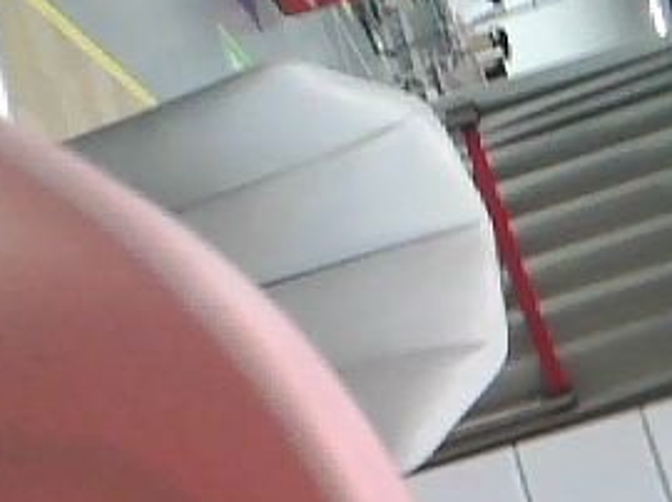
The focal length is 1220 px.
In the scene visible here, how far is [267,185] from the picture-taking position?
142.0 cm

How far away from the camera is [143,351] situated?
13.7 cm

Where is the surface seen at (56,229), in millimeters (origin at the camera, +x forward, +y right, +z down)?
(130, -29, -2)

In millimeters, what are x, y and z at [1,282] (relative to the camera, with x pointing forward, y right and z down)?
(139, -37, 4)

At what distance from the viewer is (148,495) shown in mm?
149

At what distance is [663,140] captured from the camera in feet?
12.109

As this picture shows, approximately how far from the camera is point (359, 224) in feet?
4.756

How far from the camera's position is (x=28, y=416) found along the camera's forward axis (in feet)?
0.499

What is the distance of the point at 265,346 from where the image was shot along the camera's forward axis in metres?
0.098

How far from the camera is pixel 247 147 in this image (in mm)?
1381

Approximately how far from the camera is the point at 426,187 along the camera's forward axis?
1458mm

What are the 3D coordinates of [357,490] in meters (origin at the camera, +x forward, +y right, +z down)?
(0.092, 0.002, 0.018)
